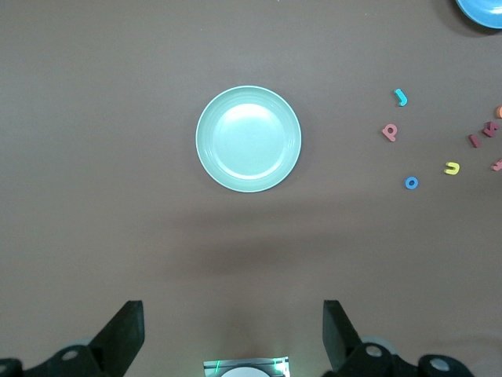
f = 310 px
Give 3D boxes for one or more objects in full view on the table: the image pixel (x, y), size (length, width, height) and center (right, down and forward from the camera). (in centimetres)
1. mint green plate: [248, 137], [19.2, 19.2, 2.2], [-0.5, -9.2, 58.3] cm

